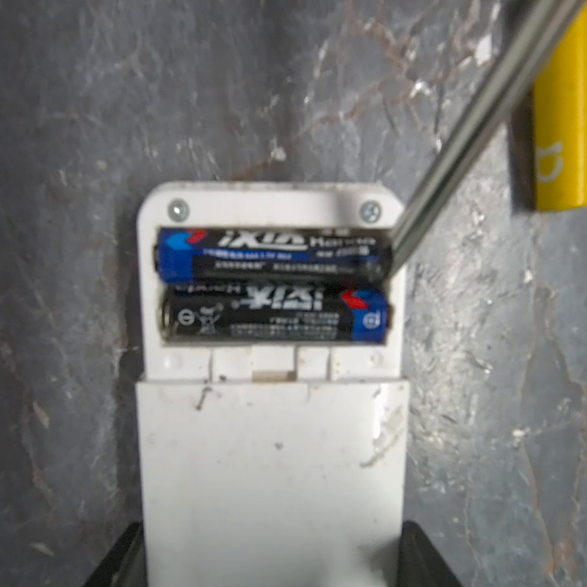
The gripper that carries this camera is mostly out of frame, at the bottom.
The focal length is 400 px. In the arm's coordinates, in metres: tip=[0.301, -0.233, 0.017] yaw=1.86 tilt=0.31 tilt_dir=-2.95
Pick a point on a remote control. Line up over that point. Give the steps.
Remote control: pixel (268, 469)
Where the gripper would land: (268, 551)
Error right in the picture ~ 0.000 m
Error up in the picture ~ 0.025 m
Picture right, in the arm's axes = (cos(yaw), sin(yaw)) = (cos(1.86), sin(1.86)) = (-0.285, 0.958)
Picture up, in the arm's axes = (-sin(yaw), cos(yaw)) = (-0.958, -0.285)
Move = error right * picture right + error up * picture up = 0.000 * (-0.285, 0.958) + 0.025 * (-0.958, -0.285) = (-0.024, -0.007) m
Goal = tip + move = (0.301, -0.233) + (-0.024, -0.007) = (0.277, -0.240) m
Length of the move = sqrt((-0.024)**2 + (-0.007)**2) = 0.025 m
Lined up to begin with (within 0.02 m)? 0.025 >= 0.02, so no
